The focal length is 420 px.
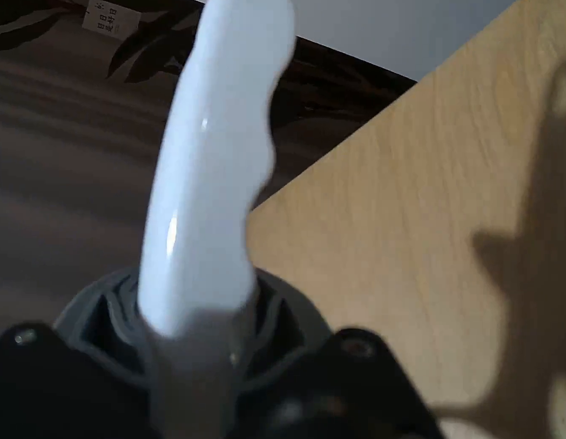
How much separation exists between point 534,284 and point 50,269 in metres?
0.956

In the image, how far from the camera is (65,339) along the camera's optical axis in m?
0.077

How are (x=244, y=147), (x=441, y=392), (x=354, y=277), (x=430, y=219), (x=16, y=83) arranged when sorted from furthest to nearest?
1. (x=16, y=83)
2. (x=354, y=277)
3. (x=430, y=219)
4. (x=441, y=392)
5. (x=244, y=147)

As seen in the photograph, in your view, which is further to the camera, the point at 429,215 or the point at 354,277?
the point at 354,277

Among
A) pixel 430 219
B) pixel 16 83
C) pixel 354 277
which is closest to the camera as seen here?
pixel 430 219

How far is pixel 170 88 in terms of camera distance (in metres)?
1.145

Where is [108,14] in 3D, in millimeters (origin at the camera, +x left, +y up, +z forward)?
(381, 456, 814)

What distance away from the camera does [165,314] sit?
0.274ft

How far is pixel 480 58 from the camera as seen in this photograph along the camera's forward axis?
0.646 ft

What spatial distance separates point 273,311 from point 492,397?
0.361ft

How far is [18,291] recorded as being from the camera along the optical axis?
33.13 inches

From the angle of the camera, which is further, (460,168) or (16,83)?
(16,83)

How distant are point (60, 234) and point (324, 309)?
83.4 centimetres

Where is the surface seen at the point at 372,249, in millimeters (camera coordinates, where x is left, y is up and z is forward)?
(-50, -18, 247)

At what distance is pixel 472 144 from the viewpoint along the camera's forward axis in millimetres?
194

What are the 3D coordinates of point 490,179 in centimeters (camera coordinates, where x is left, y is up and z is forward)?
(-8.8, 1.6, 18.3)

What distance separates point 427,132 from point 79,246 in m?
0.898

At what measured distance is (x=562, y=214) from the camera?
15.0 centimetres

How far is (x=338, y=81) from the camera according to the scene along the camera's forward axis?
1051mm

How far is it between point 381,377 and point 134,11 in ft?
3.136

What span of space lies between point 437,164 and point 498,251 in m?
0.057

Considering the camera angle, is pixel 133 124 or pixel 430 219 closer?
pixel 430 219

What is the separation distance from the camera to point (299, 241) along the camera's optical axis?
1.074 ft
